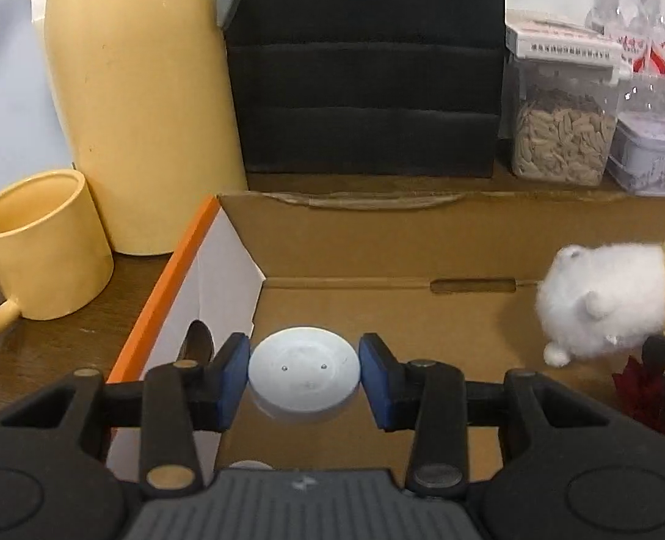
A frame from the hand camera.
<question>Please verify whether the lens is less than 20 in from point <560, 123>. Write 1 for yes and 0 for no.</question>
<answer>1</answer>
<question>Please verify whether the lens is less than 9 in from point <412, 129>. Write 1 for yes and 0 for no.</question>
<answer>0</answer>
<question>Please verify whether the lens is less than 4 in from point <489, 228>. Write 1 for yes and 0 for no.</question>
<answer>0</answer>
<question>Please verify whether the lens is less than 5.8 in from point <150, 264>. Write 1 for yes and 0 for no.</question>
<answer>0</answer>
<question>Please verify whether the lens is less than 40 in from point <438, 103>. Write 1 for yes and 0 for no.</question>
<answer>1</answer>
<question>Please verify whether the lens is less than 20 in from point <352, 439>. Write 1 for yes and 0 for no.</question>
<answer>1</answer>
